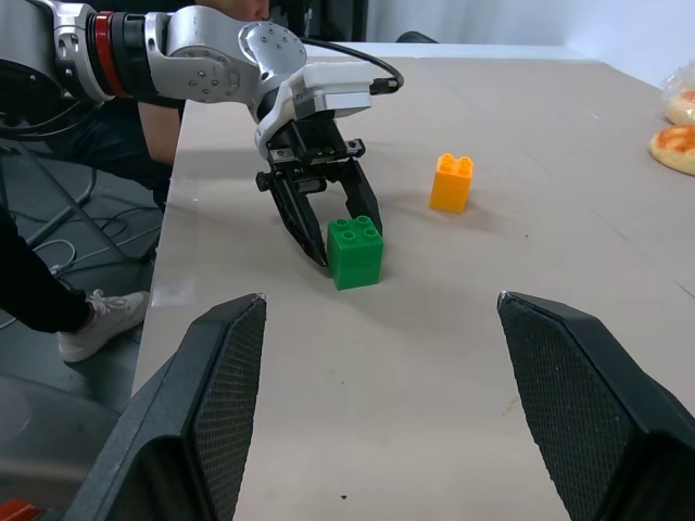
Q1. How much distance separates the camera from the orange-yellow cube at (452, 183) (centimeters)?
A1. 36.3

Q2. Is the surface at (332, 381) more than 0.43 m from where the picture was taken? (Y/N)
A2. N

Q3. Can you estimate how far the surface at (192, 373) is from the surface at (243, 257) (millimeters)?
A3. 253

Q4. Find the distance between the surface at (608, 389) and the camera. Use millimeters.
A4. 64

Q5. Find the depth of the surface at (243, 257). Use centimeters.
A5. 31.4

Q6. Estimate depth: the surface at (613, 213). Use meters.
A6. 0.398

